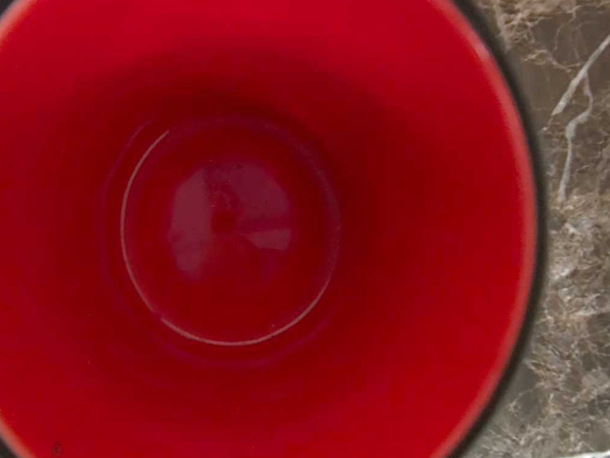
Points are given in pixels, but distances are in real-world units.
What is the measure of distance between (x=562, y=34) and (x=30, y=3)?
0.20 meters

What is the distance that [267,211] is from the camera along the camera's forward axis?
5.43 inches

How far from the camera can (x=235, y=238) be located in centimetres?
13.6

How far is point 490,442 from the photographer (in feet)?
0.63

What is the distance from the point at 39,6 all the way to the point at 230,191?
87 mm

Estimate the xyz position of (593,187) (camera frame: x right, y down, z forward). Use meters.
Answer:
(0.124, -0.016, 0.200)

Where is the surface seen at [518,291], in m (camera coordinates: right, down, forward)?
(0.031, 0.009, 0.066)

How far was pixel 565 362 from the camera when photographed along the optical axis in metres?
0.20

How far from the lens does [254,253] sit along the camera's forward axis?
0.450 ft

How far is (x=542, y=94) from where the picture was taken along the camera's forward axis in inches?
7.49

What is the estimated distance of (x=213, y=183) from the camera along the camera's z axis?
0.14m

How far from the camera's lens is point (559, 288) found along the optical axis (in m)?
0.20

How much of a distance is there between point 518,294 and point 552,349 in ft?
0.53

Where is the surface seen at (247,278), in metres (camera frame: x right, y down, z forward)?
(-0.020, 0.016, 0.137)

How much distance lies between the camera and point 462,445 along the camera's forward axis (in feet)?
0.20
